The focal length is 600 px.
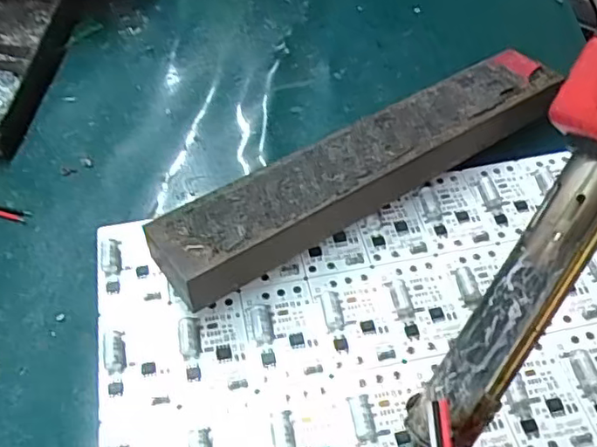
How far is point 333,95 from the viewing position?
28.9 centimetres

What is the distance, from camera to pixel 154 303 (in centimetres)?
21.9

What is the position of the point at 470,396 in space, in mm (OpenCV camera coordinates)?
(44, 44, 154)

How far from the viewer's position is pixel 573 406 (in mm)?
194

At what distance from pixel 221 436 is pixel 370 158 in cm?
11.3

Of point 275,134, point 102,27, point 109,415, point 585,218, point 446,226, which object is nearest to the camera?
point 585,218

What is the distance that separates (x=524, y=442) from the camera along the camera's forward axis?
18.8 centimetres

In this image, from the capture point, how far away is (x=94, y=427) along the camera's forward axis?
0.630ft

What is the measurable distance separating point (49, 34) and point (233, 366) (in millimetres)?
206

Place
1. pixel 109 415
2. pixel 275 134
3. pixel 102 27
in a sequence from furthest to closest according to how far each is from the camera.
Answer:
pixel 102 27 → pixel 275 134 → pixel 109 415

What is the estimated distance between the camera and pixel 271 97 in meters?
0.29

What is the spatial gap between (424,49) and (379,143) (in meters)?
0.10

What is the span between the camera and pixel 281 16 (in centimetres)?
32.9

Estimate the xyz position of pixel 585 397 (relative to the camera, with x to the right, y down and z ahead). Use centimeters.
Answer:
(9.3, 5.7, 19.6)

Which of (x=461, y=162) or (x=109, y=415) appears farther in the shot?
(x=461, y=162)

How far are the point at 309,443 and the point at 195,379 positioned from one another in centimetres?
4.3

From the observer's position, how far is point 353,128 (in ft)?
0.79

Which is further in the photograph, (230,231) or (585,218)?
(230,231)

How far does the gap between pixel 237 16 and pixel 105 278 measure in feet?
0.57

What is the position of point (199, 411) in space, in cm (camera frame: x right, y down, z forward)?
(-3.2, 6.1, 19.4)

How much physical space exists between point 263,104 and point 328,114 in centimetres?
3.1

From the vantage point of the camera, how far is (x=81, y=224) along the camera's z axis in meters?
0.24

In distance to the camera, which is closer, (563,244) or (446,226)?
(563,244)
